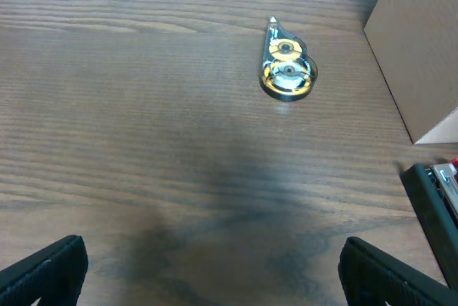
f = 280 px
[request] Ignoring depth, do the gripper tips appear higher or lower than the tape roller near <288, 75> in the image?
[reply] lower
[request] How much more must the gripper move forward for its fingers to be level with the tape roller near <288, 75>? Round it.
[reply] approx. 6in
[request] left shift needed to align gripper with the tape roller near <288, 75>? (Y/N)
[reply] N
